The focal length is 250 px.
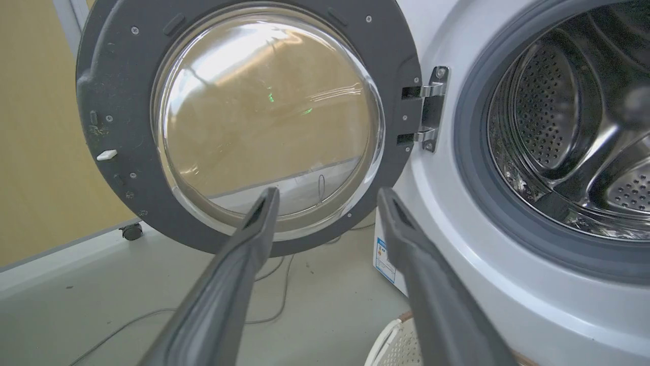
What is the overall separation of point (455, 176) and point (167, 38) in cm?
44.7

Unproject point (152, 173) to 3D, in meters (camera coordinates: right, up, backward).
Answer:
(-0.226, 0.011, -0.323)

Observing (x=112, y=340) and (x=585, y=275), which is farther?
(x=112, y=340)

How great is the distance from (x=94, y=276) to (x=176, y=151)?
2.474 ft

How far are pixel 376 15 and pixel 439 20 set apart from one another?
11.0 centimetres

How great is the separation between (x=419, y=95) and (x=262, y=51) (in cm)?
24.4

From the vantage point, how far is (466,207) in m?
0.418

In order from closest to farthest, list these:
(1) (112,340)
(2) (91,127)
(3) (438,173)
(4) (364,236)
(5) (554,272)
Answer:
(2) (91,127), (5) (554,272), (3) (438,173), (1) (112,340), (4) (364,236)

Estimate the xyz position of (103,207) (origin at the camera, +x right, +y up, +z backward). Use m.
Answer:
(-0.737, -0.087, -0.810)

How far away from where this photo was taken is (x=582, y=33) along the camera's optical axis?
18.94 inches

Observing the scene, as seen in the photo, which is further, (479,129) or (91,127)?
(479,129)

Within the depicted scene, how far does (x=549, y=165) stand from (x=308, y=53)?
26.29 inches

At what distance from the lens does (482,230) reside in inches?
15.96

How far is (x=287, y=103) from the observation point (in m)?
0.306

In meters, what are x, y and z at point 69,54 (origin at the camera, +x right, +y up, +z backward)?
(-0.673, 0.335, -0.620)

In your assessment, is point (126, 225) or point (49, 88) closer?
point (49, 88)

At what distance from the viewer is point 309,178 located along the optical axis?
350mm

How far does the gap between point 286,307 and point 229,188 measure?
1.435 ft

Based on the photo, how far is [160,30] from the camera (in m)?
0.260

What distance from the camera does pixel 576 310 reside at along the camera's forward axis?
31.5cm

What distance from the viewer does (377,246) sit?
636mm

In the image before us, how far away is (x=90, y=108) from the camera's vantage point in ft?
0.892

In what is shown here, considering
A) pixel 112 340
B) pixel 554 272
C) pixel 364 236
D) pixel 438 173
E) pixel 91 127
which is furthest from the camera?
pixel 364 236
